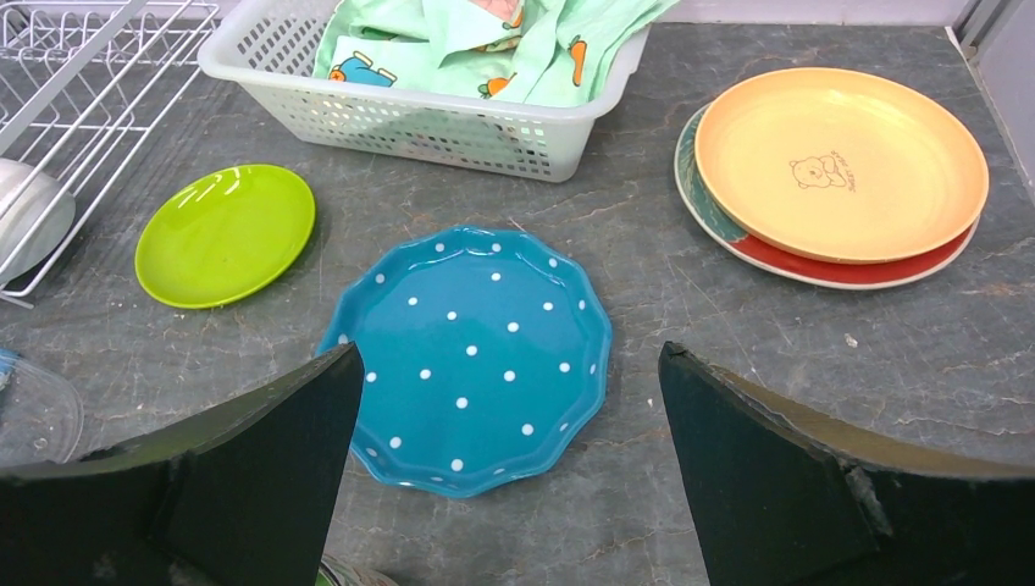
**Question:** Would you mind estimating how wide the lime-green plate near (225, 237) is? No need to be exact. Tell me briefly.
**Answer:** I'd put it at 151 mm.

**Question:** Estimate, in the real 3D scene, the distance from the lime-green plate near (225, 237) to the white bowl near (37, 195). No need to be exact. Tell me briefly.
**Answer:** It comes to 143 mm.

